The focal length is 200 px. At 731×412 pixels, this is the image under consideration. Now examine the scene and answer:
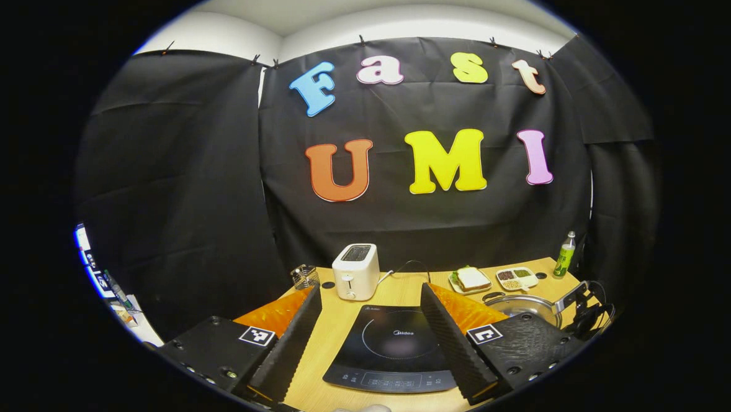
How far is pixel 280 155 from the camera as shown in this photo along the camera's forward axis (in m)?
0.899

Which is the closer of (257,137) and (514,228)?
(514,228)

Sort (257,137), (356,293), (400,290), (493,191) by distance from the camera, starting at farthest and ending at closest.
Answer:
(257,137)
(493,191)
(400,290)
(356,293)

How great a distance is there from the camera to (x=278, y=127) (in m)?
0.884

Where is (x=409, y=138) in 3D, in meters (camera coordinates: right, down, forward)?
(0.187, -0.327, 0.784)

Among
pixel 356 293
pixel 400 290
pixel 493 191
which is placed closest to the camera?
pixel 356 293

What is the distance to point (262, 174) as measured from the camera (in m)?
0.932

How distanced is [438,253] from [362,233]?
1.154 feet

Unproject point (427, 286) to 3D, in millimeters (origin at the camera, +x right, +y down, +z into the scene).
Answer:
(48, 72, 140)

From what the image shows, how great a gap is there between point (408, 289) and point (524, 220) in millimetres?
634

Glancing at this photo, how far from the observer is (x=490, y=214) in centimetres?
74.2

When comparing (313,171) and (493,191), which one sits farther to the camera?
(313,171)

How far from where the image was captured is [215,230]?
66.9 cm

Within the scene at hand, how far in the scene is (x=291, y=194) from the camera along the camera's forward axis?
0.913m

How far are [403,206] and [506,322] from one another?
2.539 feet

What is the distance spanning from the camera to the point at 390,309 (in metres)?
0.486

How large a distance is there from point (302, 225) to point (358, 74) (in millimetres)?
885

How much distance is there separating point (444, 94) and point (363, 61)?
1.506 ft

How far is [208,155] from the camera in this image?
25.05 inches

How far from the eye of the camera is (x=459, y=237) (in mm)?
783

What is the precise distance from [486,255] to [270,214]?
3.521 ft

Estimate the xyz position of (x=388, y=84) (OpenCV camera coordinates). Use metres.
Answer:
(0.101, -0.638, 0.758)

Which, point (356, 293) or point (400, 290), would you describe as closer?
point (356, 293)
